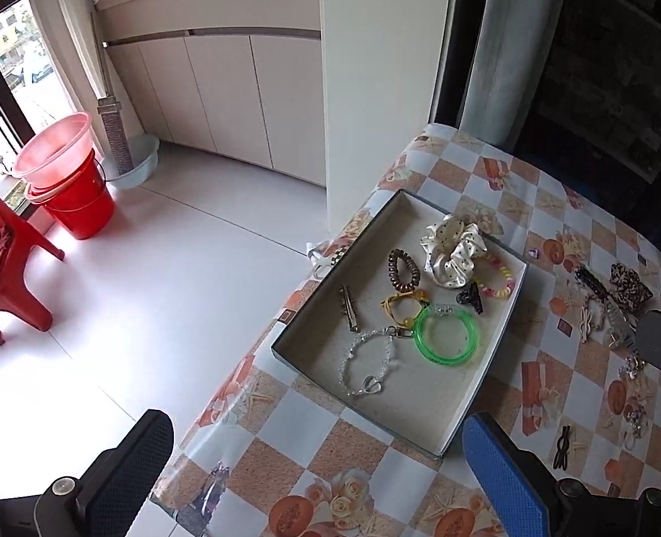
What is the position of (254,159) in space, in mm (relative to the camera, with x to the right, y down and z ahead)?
(-293, -436, 1304)

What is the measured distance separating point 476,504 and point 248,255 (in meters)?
1.036

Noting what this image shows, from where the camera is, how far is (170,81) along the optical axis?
1118mm

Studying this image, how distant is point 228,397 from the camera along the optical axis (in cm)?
36.2

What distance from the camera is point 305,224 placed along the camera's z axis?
1.239 metres

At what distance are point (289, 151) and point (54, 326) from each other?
112.1 centimetres

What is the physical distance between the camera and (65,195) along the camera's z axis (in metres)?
1.047

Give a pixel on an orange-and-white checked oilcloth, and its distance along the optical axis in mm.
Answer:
(358, 496), 301 mm

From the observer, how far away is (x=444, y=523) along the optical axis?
280mm

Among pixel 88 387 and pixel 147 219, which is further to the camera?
pixel 147 219

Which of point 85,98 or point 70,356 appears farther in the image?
point 85,98

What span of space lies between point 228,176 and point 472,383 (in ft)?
4.239

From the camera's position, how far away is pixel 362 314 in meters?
0.409

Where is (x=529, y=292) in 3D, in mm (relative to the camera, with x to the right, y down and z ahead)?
(284, 26, 437)

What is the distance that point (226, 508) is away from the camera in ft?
0.946

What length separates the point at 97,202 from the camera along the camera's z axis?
1.196m

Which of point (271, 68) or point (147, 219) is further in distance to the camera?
point (147, 219)

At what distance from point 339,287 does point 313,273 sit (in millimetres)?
48
